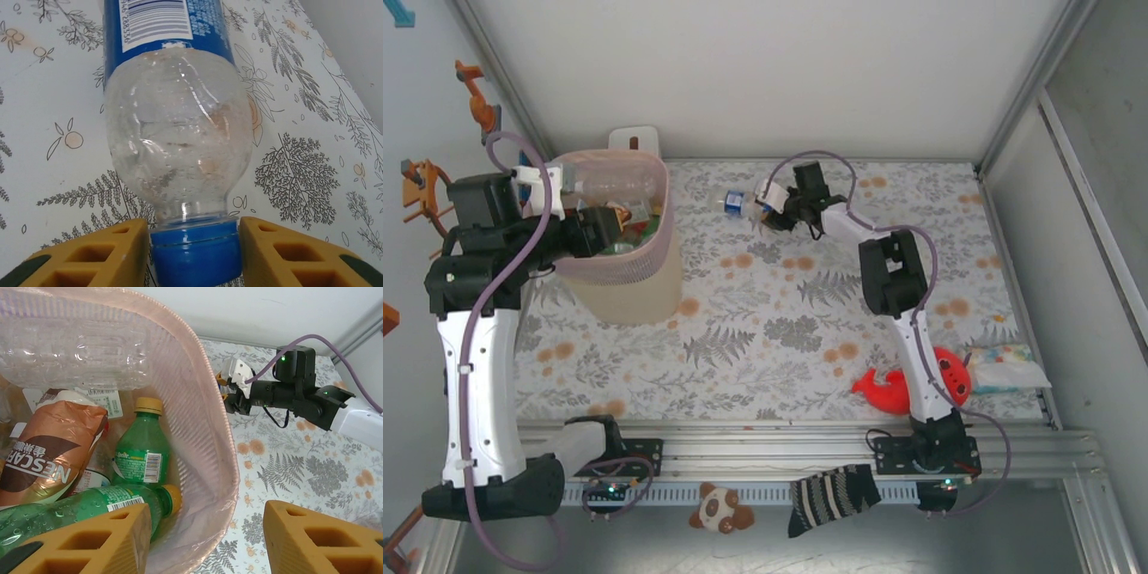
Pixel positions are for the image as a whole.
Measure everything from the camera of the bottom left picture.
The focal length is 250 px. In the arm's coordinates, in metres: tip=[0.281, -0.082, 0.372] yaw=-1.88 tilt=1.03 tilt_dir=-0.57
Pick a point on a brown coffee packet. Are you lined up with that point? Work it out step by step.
Brown coffee packet: pixel (45, 459)
Spot straight below the gripper: (116, 556)
Error right in the picture ≈ -0.085 m
Error up in the picture ≈ 0.057 m
Picture right, in the arm's axes = (cos(yaw), sin(yaw)) = (cos(-1.88), sin(-1.88)) = (-0.304, -0.953)
Picture up, in the arm's axes = (-sin(yaw), cos(yaw)) = (0.953, -0.304)
Move = error right × picture right + error up × picture up = -0.085 × (-0.304, -0.953) + 0.057 × (0.953, -0.304) = (0.080, 0.064) m
New position = tip + move = (0.281, -0.082) + (0.080, 0.064) = (0.361, -0.018) m
Distance to move = √(0.080² + 0.064²) = 0.102 m
Lined up (within 0.02 m)? 0.102 ≥ 0.02, so no
